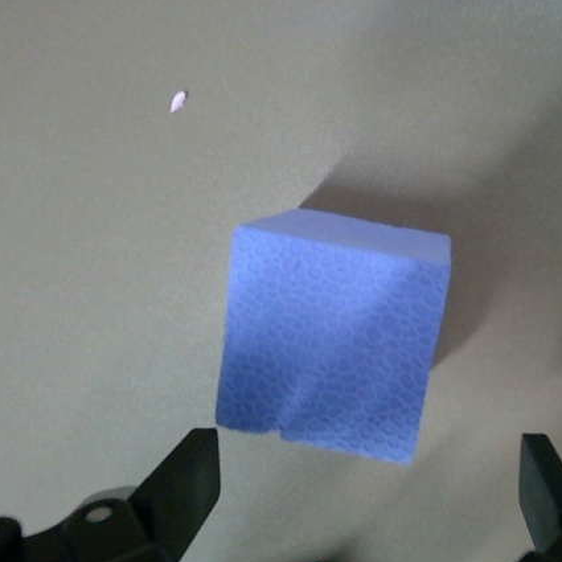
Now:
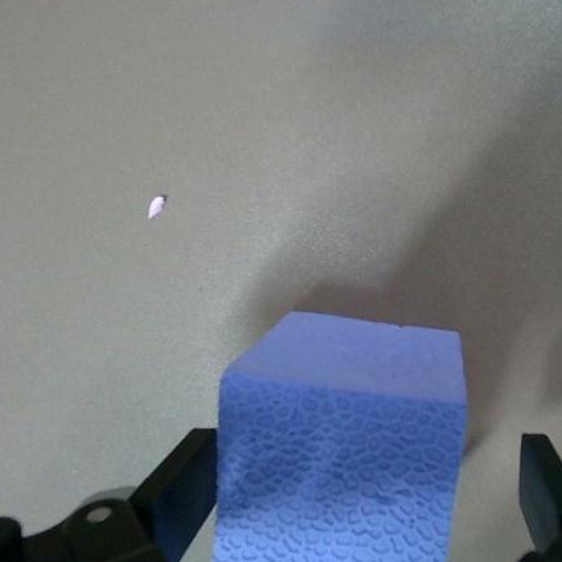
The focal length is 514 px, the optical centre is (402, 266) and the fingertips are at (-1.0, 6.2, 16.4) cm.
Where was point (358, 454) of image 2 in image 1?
[351, 305]
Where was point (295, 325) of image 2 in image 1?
[303, 216]
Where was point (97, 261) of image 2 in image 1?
[119, 150]
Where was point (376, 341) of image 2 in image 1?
[373, 231]
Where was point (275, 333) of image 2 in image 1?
[282, 214]
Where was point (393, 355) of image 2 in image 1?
[388, 238]
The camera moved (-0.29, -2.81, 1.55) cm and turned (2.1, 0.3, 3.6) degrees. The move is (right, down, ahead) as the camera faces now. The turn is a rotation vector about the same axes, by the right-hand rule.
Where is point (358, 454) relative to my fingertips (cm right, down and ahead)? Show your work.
Same point in image 1: (351, 305)
Lens distortion: small
Corrected for the turn = (351, 305) rotated by (-2.1, -0.3, -3.6) degrees = (351, 327)
Disparity in y = 327 − 454 = -127 px
Pixels from centre = 327 − 266 = 61 px
Depth = (focal length × move down − pixels from centre × move ahead) ÷ disparity = (514 × (-2.81) − 61 × 1.55) ÷ (-127) = (-1444.34 − 94.55) ÷ (-127) = -1538.89 ÷ (-127) = 12.1 cm
Right of the camera = (x − centre x) × depth ÷ focal length = (358 − 402) × 12.1 ÷ 514 = -1.0 cm
Down from the camera = (y − centre y) × depth ÷ focal length = (454 − 266) × 12.1 ÷ 514 = 4.4 cm
From the fingertips = (right, down, depth) − fingertips = (-1.0, 4.4, 12.1) − (-1.0, 6.2, 16.4) = (0.0, -1.8, -4.3) cm
Would the fingertips close on that exact spot? no
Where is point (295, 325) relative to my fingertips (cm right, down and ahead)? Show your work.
Same point in image 1: (303, 216)
Lens distortion: small
Corrected for the turn = (303, 216) rotated by (-2.1, -0.3, -3.6) degrees = (298, 241)
Disparity in y = 241 − 325 = -84 px
Pixels from centre = 241 − 266 = -25 px
Depth = (focal length × move down − pixels from centre × move ahead) ÷ disparity = (514 × (-2.81) − (-25) × 1.55) ÷ (-84) = (-1444.34 − (-38.75)) ÷ (-84) = -1405.59 ÷ (-84) = 16.7 cm
Right of the camera = (x − centre x) × depth ÷ focal length = (295 − 402) × 16.7 ÷ 514 = -3.5 cm
Down from the camera = (y − centre y) × depth ÷ focal length = (325 − 266) × 16.7 ÷ 514 = 1.9 cm
From the fingertips = (right, down, depth) − fingertips = (-3.5, 1.9, 16.7) − (-1.0, 6.2, 16.4) = (-2.5, -4.3, 0.3) cm
Would the fingertips close on that exact spot? no
